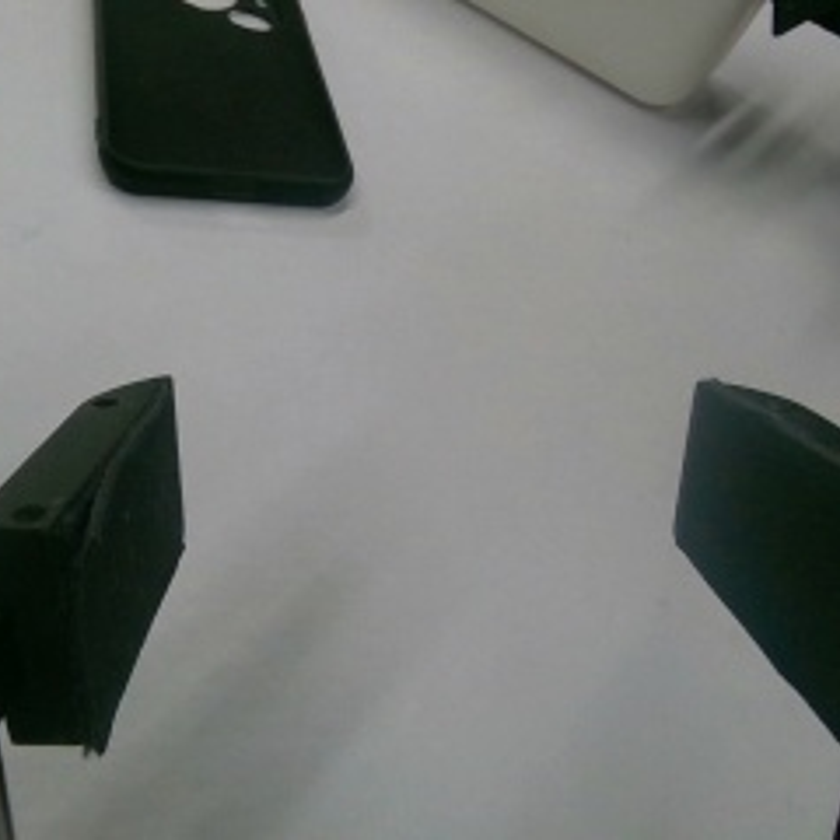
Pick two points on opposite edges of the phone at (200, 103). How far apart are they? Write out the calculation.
Actual size ~ 8.0 cm
Edges: (99, 103), (330, 103)
Size in the image = 330 - 99 = 231 px
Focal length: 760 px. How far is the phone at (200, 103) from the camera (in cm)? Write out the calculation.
Depth = focal length * actual size / size in the image = 760 * 8.0 / 231 = 26.3 cm
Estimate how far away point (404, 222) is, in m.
0.252
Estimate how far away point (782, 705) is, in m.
0.179
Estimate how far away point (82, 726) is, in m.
0.071
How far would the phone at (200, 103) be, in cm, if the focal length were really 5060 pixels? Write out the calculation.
Depth = focal length * actual size / size in the image = 5060 * 8.0 / 231 = 175.2 cm
